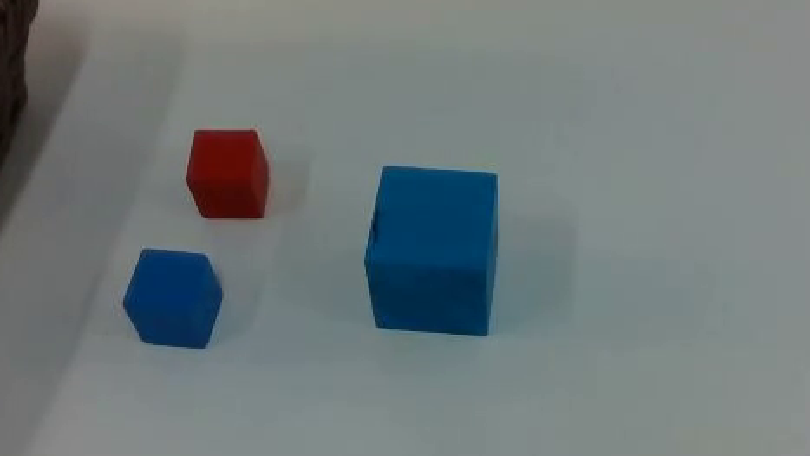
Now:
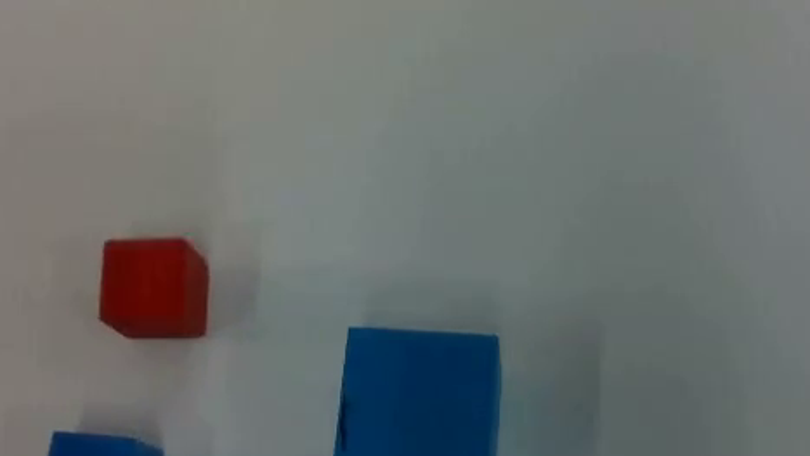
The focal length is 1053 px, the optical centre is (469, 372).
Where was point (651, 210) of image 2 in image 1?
[618, 156]
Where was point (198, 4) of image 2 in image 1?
[276, 27]
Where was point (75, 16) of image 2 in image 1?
[181, 30]
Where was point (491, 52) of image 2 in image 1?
[496, 61]
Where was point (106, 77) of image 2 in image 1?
[201, 66]
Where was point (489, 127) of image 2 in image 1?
[494, 104]
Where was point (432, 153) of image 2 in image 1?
[449, 118]
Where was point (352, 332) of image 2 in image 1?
[385, 169]
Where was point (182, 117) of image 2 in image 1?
[257, 91]
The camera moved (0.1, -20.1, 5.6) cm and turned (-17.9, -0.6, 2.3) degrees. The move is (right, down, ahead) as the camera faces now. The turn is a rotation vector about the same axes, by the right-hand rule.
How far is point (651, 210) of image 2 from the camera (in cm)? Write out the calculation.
In image 1: (618, 156)
Lens distortion: small
Without the rotation = (618, 156) rotated by (17.9, 0.6, -2.3) degrees = (632, -231)
Shift in y = -231 − 210 = -441 px
Pixels from centre = -231 − 372 = -603 px
Depth = (focal length × move down − pixels from centre × move ahead) / shift = (1053 × (-20.1) − (-603) × 5.6) / (-441) = (-21165.3 − (-3376.8)) / (-441) = -17788.5 / (-441) = 40.3 cm
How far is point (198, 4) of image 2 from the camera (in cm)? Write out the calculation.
In image 1: (276, 27)
Lens distortion: small
Without the rotation = (276, 27) rotated by (17.9, 0.6, -2.3) degrees = (232, -383)
Shift in y = -383 − 4 = -387 px
Pixels from centre = -383 − 372 = -755 px
Depth = (focal length × move down − pixels from centre × move ahead) / shift = (1053 × (-20.1) − (-755) × 5.6) / (-387) = (-21165.3 − (-4228)) / (-387) = -16937.3 / (-387) = 43.8 cm
